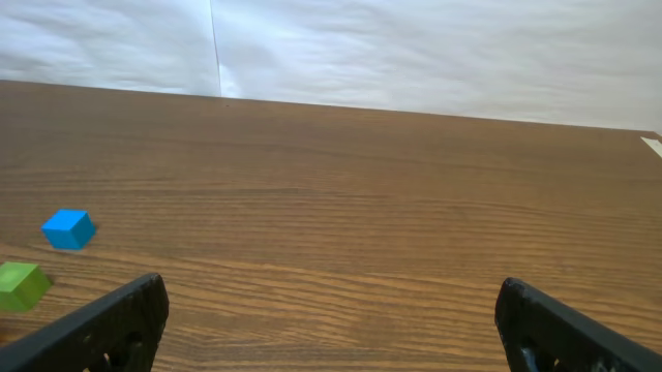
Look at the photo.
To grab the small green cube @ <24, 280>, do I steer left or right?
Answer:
Left.
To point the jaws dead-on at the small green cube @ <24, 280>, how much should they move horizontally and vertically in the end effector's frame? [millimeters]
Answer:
239 millimeters to the left / 111 millimeters down.
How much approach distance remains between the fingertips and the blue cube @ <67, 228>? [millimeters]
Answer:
174 millimeters.
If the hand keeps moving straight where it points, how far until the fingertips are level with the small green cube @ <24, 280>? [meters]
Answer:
0.118 meters.
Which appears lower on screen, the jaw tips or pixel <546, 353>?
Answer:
Pixel <546, 353>.
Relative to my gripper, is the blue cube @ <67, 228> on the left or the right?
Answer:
Left.
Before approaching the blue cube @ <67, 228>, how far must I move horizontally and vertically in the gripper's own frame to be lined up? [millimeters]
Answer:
242 millimeters to the left / 102 millimeters down.
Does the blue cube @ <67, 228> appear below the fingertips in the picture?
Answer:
No.
